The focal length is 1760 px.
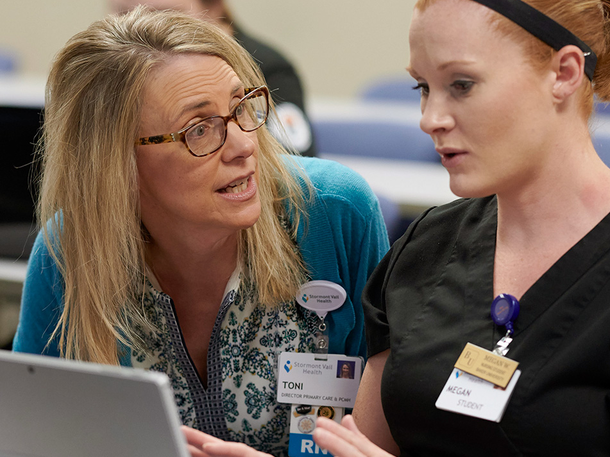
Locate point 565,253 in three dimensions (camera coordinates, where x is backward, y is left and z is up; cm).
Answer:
(-237, -35, -3)

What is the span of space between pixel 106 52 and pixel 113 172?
8.3 inches

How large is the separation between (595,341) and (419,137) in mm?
5322

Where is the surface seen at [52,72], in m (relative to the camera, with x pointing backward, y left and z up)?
(-3.17, 0.46, 0.28)

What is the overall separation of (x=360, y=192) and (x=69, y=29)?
10.8 meters

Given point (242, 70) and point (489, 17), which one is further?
point (242, 70)

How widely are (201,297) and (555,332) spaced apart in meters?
1.13

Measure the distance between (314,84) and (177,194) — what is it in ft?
30.3

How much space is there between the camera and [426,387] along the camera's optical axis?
2.45 meters

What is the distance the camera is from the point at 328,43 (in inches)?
472

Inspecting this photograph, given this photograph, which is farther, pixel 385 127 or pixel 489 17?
pixel 385 127

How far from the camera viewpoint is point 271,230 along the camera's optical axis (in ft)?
10.6

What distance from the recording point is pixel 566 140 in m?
2.34

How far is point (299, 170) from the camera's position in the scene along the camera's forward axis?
3335 millimetres

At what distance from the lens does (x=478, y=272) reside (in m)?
2.56

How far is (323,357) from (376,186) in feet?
9.63

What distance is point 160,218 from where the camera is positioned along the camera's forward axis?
324cm

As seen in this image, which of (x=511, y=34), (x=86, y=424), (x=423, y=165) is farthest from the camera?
(x=423, y=165)

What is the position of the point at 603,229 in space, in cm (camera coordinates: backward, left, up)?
(-234, -40, 0)

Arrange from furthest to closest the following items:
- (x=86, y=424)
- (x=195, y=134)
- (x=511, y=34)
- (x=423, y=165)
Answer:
(x=423, y=165)
(x=195, y=134)
(x=511, y=34)
(x=86, y=424)

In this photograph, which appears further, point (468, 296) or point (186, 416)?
point (186, 416)

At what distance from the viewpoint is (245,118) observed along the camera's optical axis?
3.16m

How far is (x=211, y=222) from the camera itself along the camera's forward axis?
3026 mm
